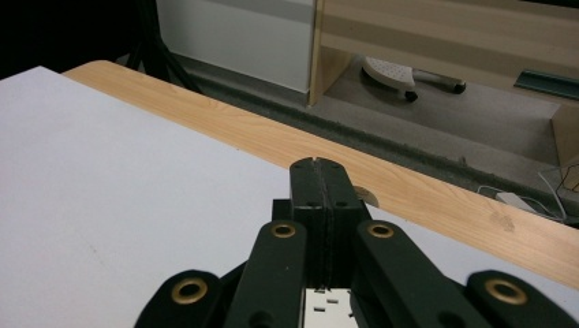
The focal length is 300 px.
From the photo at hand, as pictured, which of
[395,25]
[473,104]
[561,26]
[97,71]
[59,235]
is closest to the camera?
[59,235]

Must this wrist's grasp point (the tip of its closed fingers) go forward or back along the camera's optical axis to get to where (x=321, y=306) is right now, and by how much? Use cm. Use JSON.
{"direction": "forward", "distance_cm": 9.0}

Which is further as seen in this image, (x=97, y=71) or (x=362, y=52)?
(x=362, y=52)

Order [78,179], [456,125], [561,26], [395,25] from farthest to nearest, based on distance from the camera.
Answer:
[456,125], [395,25], [561,26], [78,179]

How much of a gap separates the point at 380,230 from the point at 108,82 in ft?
1.844

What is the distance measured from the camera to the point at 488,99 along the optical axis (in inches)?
68.15

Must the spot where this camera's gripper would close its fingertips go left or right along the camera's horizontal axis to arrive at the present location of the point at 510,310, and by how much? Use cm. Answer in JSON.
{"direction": "right", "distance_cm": 2.8}

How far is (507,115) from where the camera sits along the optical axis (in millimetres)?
1609

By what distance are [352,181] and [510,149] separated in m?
1.425

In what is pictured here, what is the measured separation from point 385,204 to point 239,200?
0.160 metres

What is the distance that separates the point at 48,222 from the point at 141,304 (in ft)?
0.434

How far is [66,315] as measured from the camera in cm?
21.5

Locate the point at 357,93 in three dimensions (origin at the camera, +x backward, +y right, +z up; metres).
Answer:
(-1.715, 0.393, 0.405)

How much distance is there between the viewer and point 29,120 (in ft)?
1.256

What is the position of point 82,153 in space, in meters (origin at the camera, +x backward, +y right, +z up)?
(-0.341, -0.239, 0.012)

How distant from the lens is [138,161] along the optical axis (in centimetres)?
33.4

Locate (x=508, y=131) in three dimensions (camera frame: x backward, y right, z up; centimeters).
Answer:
(-149.7, 111.7, 16.2)

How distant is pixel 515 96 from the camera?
1771mm

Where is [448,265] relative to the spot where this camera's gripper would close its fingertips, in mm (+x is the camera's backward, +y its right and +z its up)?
(-142, 129, -82)

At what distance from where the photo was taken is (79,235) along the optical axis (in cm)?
26.3

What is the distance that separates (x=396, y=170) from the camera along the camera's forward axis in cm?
37.0

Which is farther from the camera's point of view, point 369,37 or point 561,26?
point 369,37

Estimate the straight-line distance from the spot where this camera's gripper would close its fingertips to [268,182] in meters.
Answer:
0.209

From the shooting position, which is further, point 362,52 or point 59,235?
point 362,52

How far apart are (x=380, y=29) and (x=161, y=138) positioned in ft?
3.682

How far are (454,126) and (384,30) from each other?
65.6 cm

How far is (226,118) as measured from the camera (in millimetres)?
437
